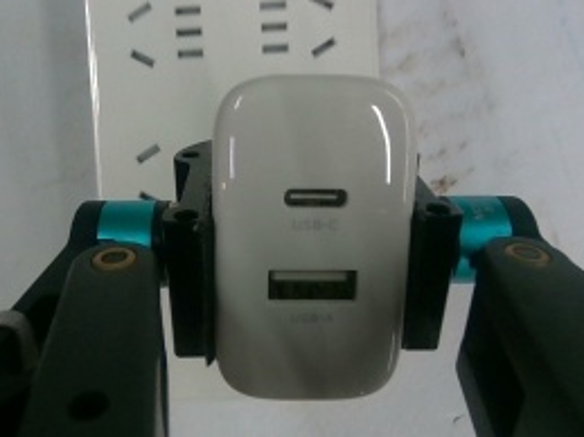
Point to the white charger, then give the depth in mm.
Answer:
(307, 235), 87 mm

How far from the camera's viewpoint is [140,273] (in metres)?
0.072

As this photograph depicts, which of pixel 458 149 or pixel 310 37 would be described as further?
pixel 458 149

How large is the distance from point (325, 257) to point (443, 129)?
109mm

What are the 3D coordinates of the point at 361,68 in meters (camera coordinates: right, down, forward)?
(0.020, -0.044, 0.146)

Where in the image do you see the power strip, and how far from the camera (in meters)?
(226, 5), 0.142 meters

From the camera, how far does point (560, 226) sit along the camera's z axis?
0.603 ft

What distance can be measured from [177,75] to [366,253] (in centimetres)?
8.6

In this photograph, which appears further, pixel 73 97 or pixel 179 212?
pixel 73 97

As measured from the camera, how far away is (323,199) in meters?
0.086

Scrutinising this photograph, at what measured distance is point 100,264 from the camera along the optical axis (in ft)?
0.244

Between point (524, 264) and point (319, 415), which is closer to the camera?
point (524, 264)

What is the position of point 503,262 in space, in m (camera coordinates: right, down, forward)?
(0.032, 0.007, 0.078)

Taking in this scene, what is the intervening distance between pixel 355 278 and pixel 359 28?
87 mm

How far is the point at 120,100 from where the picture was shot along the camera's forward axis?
0.141 m

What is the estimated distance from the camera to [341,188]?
86mm

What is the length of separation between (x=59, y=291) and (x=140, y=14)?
3.78 inches

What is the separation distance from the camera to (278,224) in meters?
0.086

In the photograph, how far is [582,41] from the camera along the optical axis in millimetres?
180
